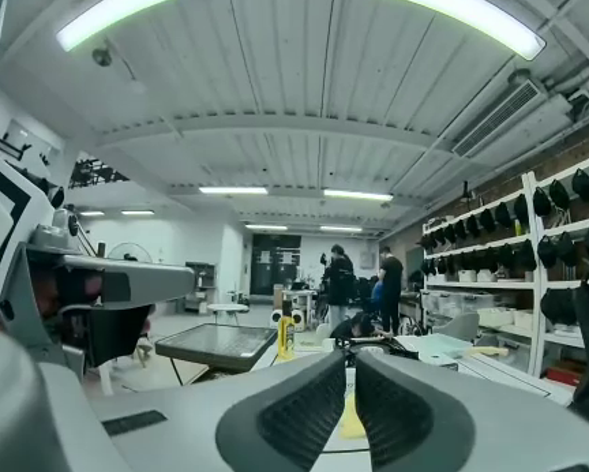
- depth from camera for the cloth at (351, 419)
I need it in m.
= 0.30
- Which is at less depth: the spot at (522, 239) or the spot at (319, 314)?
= spot at (522, 239)
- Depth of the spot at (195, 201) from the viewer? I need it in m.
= 5.20
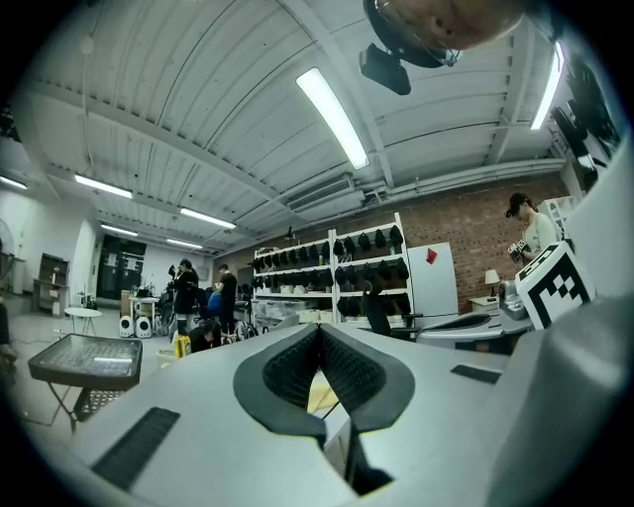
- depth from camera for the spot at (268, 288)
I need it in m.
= 2.93
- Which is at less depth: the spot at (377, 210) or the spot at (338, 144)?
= spot at (338, 144)
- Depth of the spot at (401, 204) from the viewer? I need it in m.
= 2.46
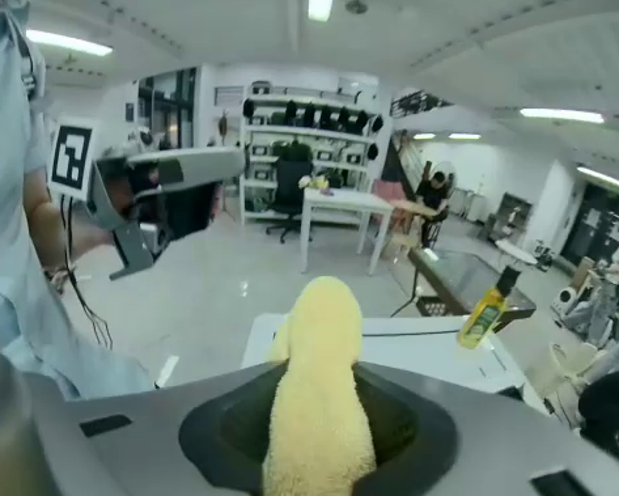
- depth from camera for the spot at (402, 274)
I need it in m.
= 2.20
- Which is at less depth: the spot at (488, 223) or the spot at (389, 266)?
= spot at (389, 266)
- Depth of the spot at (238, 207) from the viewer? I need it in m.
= 3.75
